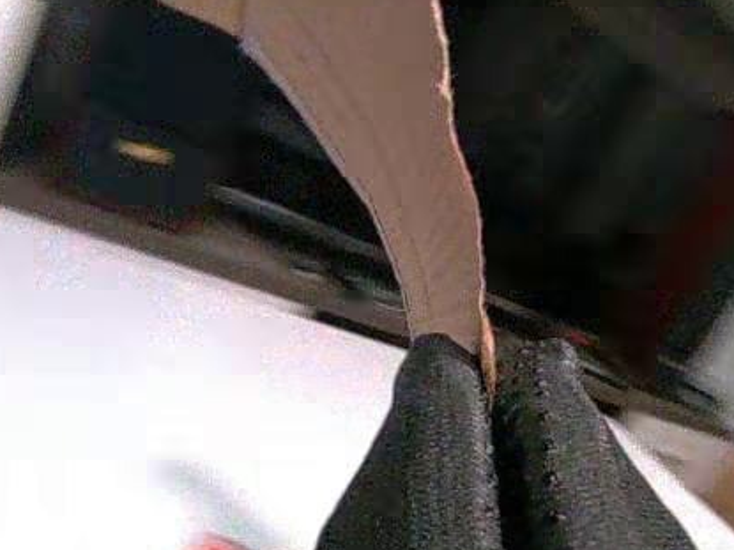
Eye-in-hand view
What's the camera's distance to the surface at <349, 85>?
11.8 cm
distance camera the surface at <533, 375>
8.3 cm
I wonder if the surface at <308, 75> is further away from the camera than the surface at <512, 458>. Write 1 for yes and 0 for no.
1
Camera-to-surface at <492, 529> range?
6.1 cm
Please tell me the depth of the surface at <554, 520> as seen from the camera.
6.1 cm
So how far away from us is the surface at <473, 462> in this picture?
6.6 cm
